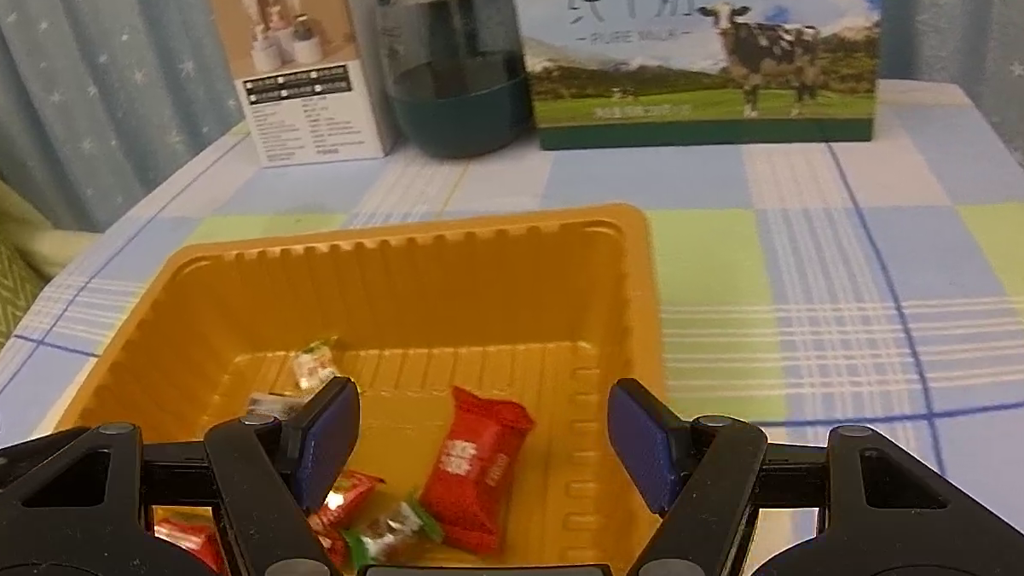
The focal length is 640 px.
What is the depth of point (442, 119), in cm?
50.1
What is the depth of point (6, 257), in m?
0.914
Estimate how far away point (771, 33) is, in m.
0.407
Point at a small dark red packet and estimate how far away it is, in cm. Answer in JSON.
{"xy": [468, 481], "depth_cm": 23.5}
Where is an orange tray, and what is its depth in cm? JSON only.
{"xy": [529, 308], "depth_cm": 31.5}
